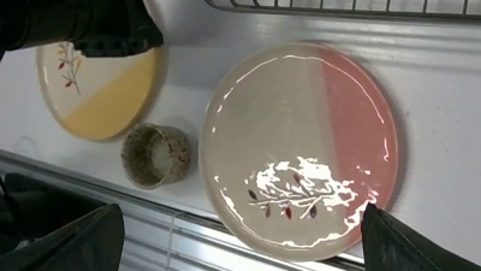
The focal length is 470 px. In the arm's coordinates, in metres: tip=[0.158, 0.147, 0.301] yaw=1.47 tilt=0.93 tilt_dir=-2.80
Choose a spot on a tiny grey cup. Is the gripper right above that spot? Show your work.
Tiny grey cup: pixel (155, 149)
Where the gripper would land: (426, 161)
Gap right in the picture ≈ -0.299 m
Gap up in the picture ≈ 0.002 m
Picture right, in the arm's axes = (cos(yaw), sin(yaw)) = (cos(1.47), sin(1.47)) = (0.101, 0.995)
Picture up, in the arm's axes = (-sin(yaw), cos(yaw)) = (-0.995, 0.101)
Move = gap right × picture right + gap up × picture up = -0.299 × (0.101, 0.995) + 0.002 × (-0.995, 0.101) = (-0.032, -0.297) m
New position = tip + move = (0.158, 0.147) + (-0.032, -0.297) = (0.126, -0.150) m
Distance to move = √((-0.032)² + (-0.297)²) = 0.299 m
Lined up (within 0.02 m)? 0.299 ≥ 0.02, so no
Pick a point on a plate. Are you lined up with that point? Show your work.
Plate: pixel (300, 152)
Where the gripper would land: (426, 161)
Gap right in the picture ≈ -0.116 m
Gap up in the picture ≈ 0.004 m
Picture right, in the arm's axes = (cos(yaw), sin(yaw)) = (cos(1.47), sin(1.47)) = (0.101, 0.995)
Picture up, in the arm's axes = (-sin(yaw), cos(yaw)) = (-0.995, 0.101)
Move = gap right × picture right + gap up × picture up = -0.116 × (0.101, 0.995) + 0.004 × (-0.995, 0.101) = (-0.016, -0.115) m
New position = tip + move = (0.158, 0.147) + (-0.016, -0.115) = (0.142, 0.032) m
Distance to move = √((-0.016)² + (-0.115)²) = 0.116 m
Lined up (within 0.02 m)? 0.116 ≥ 0.02, so no
